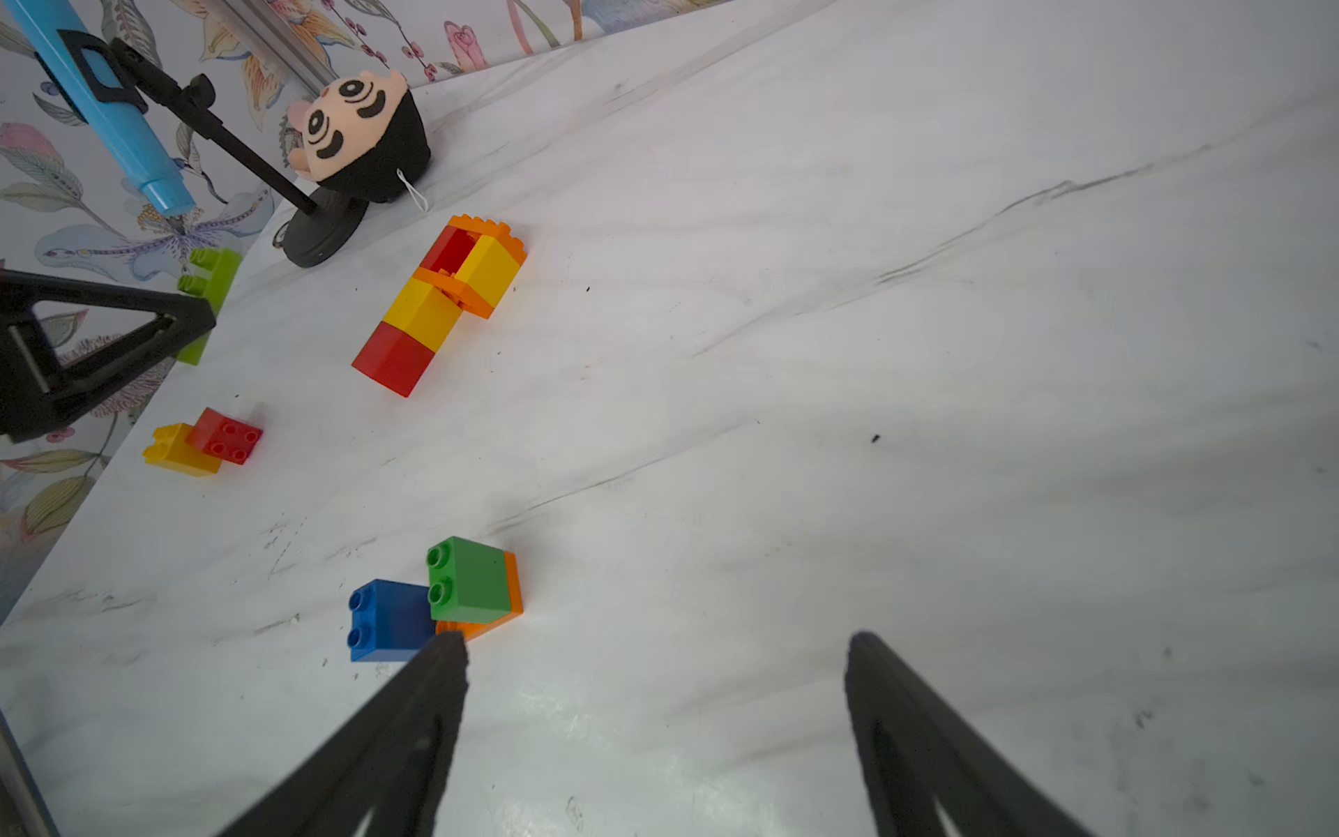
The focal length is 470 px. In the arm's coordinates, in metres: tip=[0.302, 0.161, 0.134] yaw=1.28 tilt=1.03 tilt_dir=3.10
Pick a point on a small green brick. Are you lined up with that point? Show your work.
Small green brick: pixel (467, 568)
Where the gripper would land if lowered vertically: (768, 677)
Offset right in the picture ≈ -0.132 m
Offset up in the picture ≈ 0.043 m
Picture right, in the arm's axes = (cos(yaw), sin(yaw)) = (cos(1.28), sin(1.28)) = (0.287, 0.958)
Picture up, in the arm's axes = (-sin(yaw), cos(yaw)) = (-0.958, 0.287)
Move = offset right × picture right + offset up × picture up = -0.132 × (0.287, 0.958) + 0.043 × (-0.958, 0.287) = (-0.079, -0.114) m
Target = tip + move = (0.302, 0.161) + (-0.079, -0.114) = (0.223, 0.047) m
Distance to move = √((-0.079)² + (-0.114)²) = 0.139 m
Lined up (within 0.02 m)? 0.139 ≥ 0.02, so no
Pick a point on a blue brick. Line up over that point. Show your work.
Blue brick: pixel (392, 620)
Where the gripper would land if lowered vertically: (768, 677)
Offset right in the picture ≈ -0.176 m
Offset up in the picture ≈ 0.023 m
Picture right, in the arm's axes = (cos(yaw), sin(yaw)) = (cos(1.28), sin(1.28)) = (0.287, 0.958)
Picture up, in the arm's axes = (-sin(yaw), cos(yaw)) = (-0.958, 0.287)
Move = offset right × picture right + offset up × picture up = -0.176 × (0.287, 0.958) + 0.023 × (-0.958, 0.287) = (-0.073, -0.162) m
Target = tip + move = (0.302, 0.161) + (-0.073, -0.162) = (0.229, -0.001) m
Distance to move = √((-0.073)² + (-0.162)²) = 0.178 m
Lined up already (within 0.02 m)? 0.178 ≥ 0.02, so no
